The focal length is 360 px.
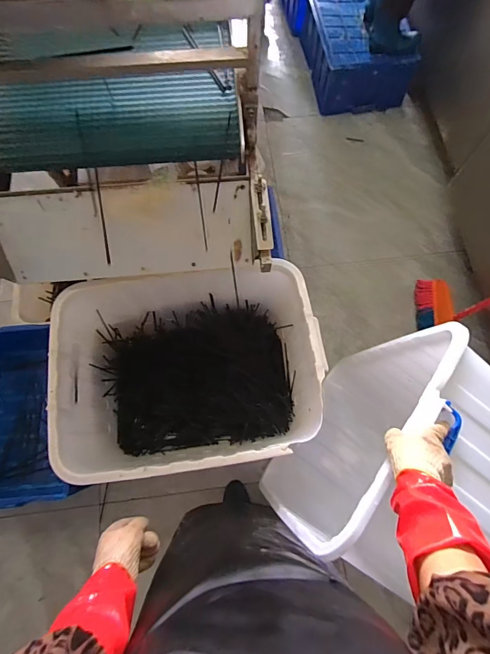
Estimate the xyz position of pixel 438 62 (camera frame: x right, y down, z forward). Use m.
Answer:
(0.776, -1.058, 1.452)

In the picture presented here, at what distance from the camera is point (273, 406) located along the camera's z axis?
3.964 feet

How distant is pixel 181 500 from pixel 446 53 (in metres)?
1.920

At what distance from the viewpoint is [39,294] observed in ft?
4.298

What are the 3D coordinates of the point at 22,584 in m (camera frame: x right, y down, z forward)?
(-0.675, 0.779, 1.099)

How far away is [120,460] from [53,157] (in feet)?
2.810

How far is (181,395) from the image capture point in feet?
4.123

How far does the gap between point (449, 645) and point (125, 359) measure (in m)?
1.106

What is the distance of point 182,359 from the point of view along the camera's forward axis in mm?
1256

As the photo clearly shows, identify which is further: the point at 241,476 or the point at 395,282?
the point at 395,282

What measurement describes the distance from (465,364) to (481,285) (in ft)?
2.376

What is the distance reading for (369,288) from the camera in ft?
4.839

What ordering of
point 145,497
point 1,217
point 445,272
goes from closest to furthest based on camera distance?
point 1,217, point 145,497, point 445,272

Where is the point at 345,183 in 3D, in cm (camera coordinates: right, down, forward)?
(44.5, -63.4, 160.8)

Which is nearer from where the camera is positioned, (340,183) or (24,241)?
(24,241)

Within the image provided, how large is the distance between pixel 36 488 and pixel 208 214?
41.23 inches

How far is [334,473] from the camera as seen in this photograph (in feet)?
3.779

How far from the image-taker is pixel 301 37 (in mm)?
1704

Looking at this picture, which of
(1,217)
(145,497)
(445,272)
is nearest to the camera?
(1,217)

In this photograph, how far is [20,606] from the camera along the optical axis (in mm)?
1072

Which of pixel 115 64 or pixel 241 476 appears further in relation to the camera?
pixel 241 476

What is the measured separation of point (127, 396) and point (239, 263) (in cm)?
61.9

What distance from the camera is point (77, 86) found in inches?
34.68
